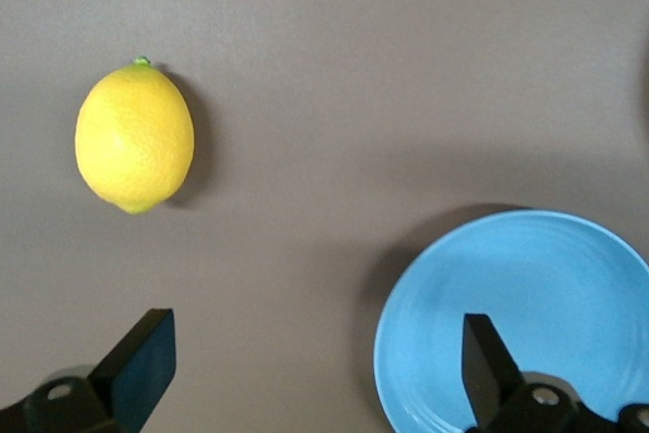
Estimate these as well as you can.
Relative to the claw's center line in the wrist camera, how far up or down is the lemon? (Unit: centimeters) Roughly is fine. Count down as positive. -6
Going 10 cm along the direction the fingers point: short of the blue plate at x=575, y=303 still? Answer yes or no. Yes
From the tips of the fingers, how far forward along the approach axis is the lemon? (Unit: centimeters) Roughly is fine. 9
